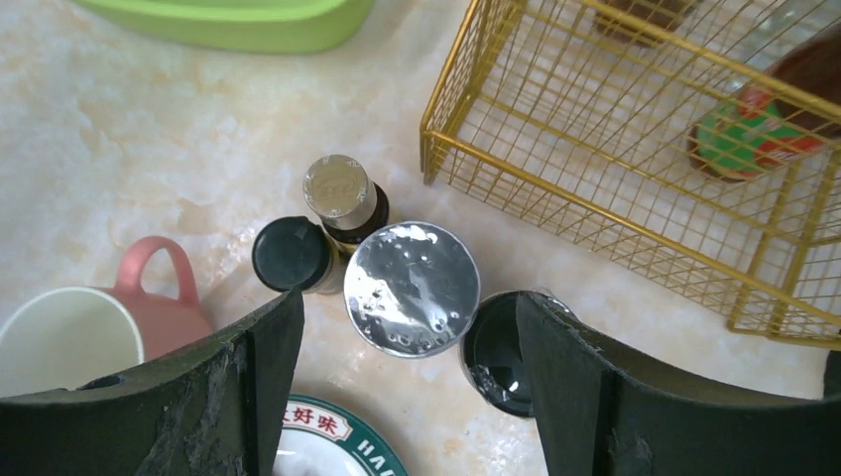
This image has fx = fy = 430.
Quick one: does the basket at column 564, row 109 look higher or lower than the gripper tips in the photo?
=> Higher.
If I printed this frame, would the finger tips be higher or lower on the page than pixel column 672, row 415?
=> Higher.
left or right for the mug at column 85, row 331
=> Left.
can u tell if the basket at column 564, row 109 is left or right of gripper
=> Right.
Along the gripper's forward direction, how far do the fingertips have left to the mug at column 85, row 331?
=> 0.046m.
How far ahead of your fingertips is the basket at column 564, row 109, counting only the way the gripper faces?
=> 0.220m.
